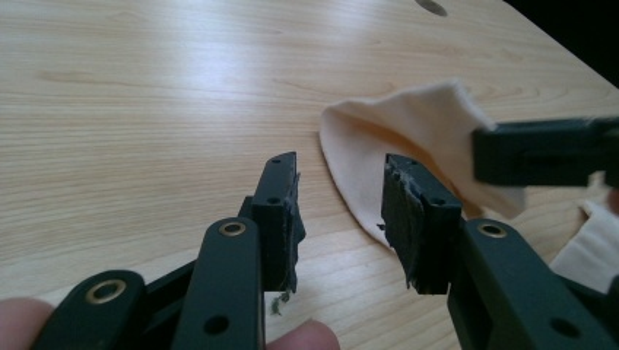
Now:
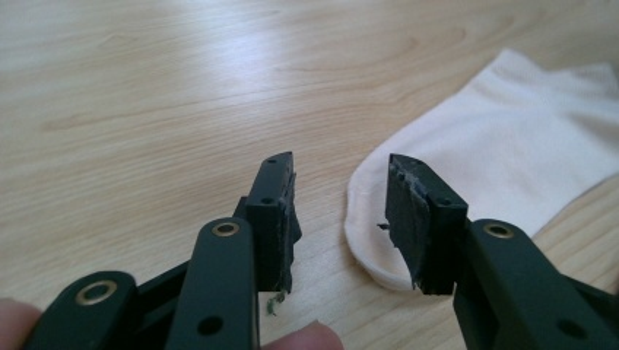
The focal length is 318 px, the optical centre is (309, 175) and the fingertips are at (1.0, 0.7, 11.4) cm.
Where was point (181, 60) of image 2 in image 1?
[186, 50]
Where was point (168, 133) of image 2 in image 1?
[166, 110]
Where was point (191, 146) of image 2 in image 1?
[187, 126]
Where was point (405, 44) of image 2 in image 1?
[384, 86]
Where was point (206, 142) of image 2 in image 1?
[202, 127]
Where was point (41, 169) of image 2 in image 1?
[32, 113]
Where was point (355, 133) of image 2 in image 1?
[335, 146]
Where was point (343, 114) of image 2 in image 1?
[326, 129]
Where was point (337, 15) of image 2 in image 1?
[331, 49]
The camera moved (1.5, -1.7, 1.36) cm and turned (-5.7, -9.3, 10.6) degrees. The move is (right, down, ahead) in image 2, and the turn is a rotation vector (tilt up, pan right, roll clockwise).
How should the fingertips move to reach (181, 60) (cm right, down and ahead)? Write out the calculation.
Match in image 1: (186, 50)
Lens distortion: small
Without the rotation = (186, 50) rotated by (5.7, 9.3, -10.6) degrees = (215, 40)
Shift in x = 215 - 181 = 34 px
Pixels from centre = 215 - 309 = -94 px
Depth = (focal length * move right - pixels from centre * move ahead) / shift = (318 * 1.5 - (-94) * 1.36) / 34 = (477 - (-127.84)) / 34 = 604.84 / 34 = 17.8 cm
Right of the camera = (x - centre x) * depth / focal length = (181 - 309) * 17.8 / 318 = -7.2 cm
Down from the camera = (y - centre y) * depth / focal length = (60 - 175) * 17.8 / 318 = -6.4 cm
From the fingertips = (right, down, depth) - fingertips = (-7.2, -6.4, 17.8) - (1.0, 0.7, 11.4) = (-8.2, -7.1, 6.4) cm
Between the fingers? no
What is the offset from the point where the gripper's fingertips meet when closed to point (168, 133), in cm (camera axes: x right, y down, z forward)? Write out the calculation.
Match in image 1: (166, 110)
Lens distortion: small
Without the rotation = (166, 110) rotated by (5.7, 9.3, -10.6) degrees = (210, 103)
Shift in x = 210 - 168 = 42 px
Pixels from centre = 210 - 309 = -99 px
Depth = (focal length * move right - pixels from centre * move ahead) / shift = (318 * 1.5 - (-99) * 1.36) / 42 = (477 - (-134.64)) / 42 = 611.64 / 42 = 14.6 cm
Right of the camera = (x - centre x) * depth / focal length = (168 - 309) * 14.6 / 318 = -6.5 cm
Down from the camera = (y - centre y) * depth / focal length = (133 - 175) * 14.6 / 318 = -1.9 cm
From the fingertips = (right, down, depth) - fingertips = (-6.5, -1.9, 14.6) - (1.0, 0.7, 11.4) = (-7.5, -2.6, 3.2) cm
Between the fingers? no
